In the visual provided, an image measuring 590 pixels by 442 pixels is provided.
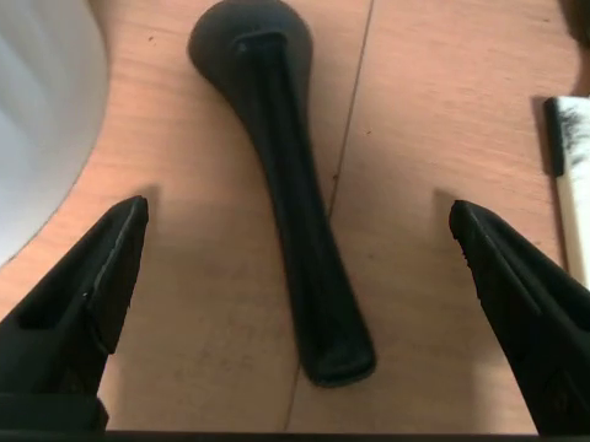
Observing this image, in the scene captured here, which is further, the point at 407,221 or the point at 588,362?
the point at 407,221

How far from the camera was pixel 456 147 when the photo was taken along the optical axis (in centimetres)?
16.5

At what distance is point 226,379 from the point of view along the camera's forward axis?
12.9 cm

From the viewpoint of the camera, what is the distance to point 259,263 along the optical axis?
145mm

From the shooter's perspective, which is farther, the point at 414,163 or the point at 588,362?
the point at 414,163

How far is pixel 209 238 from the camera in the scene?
146 mm

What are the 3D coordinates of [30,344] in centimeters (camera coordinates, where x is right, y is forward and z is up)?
(-4.7, 6.8, -2.2)

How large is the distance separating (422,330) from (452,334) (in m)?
0.011

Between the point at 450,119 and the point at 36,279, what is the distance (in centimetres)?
16.8

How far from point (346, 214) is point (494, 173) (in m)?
0.060

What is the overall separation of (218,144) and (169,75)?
3.7cm

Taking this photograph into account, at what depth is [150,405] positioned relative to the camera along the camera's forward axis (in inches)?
4.85

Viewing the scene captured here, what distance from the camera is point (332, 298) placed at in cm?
13.1

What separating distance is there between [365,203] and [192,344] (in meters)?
0.082

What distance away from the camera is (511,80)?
0.174m

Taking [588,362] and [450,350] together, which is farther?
[450,350]

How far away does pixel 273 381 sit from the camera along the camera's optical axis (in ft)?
0.427

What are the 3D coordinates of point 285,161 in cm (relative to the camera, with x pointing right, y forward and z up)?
(-0.3, 14.3, 2.1)

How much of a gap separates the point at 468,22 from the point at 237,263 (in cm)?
14.8

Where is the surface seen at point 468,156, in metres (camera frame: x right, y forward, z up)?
(0.069, 0.163, 0.026)

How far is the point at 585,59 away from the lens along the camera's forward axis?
0.178 metres
